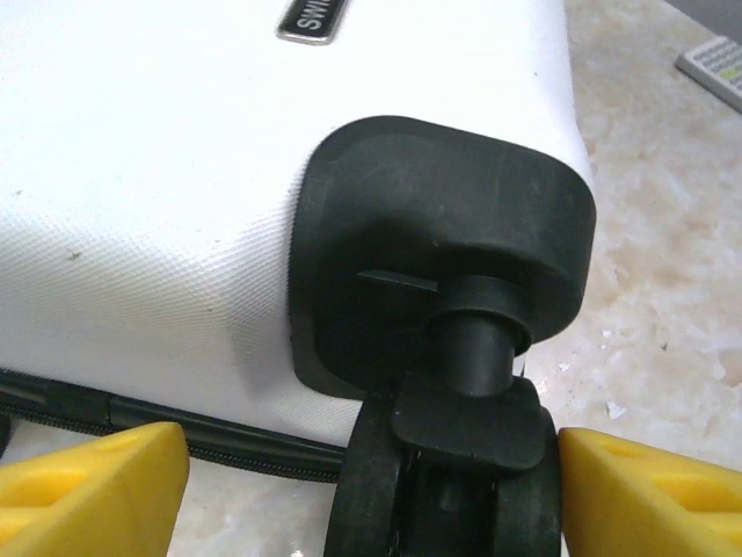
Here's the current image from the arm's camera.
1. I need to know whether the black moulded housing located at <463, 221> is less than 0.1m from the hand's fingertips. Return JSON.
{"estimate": true}
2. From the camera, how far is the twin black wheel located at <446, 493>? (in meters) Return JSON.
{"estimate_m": 0.085}
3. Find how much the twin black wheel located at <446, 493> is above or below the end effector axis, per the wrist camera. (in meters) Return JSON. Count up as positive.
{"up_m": -0.001}
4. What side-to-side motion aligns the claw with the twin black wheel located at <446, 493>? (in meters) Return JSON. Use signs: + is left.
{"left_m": -0.015}
